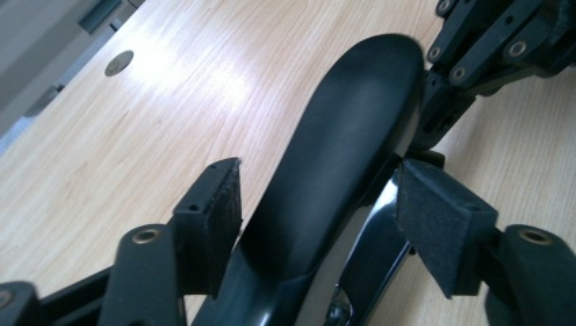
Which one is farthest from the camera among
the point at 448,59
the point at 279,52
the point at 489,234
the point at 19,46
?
the point at 19,46

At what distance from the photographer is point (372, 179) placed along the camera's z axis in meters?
0.081

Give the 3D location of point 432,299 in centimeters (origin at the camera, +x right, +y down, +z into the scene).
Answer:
(7.3, 6.9, 14.8)

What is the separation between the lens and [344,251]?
8.4cm

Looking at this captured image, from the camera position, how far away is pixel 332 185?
90mm

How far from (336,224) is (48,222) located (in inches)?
13.10

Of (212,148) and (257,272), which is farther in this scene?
(212,148)

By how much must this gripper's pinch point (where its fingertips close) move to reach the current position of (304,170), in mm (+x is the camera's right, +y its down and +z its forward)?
(-5, -5, -30)

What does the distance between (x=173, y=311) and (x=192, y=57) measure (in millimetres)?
345

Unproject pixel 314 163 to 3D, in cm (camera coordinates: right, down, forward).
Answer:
(0.8, 0.0, 9.1)

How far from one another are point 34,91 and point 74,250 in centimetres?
133.0

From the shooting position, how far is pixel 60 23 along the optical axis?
3.944ft

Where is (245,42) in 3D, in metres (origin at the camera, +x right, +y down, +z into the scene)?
(-0.047, -0.131, 0.321)

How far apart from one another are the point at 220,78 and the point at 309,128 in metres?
0.240

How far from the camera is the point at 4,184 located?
360mm

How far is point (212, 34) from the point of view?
0.355m

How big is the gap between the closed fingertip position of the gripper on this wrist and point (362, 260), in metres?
0.068

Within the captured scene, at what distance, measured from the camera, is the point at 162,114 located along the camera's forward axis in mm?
311

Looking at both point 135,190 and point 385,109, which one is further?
point 135,190

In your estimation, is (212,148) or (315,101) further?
(212,148)

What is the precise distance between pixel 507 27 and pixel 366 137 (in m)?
0.074

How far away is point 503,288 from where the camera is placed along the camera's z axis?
0.195 feet

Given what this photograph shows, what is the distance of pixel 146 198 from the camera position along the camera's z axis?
0.845 ft

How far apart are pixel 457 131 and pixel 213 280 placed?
175 mm

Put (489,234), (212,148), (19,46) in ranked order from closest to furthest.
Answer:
(489,234) → (212,148) → (19,46)

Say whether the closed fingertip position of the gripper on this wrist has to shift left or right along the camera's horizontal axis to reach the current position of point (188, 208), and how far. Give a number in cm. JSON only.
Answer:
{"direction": "left", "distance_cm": 3.4}

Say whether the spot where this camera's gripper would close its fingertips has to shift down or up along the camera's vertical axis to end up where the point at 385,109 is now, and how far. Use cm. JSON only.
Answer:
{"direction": "up", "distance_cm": 2.4}
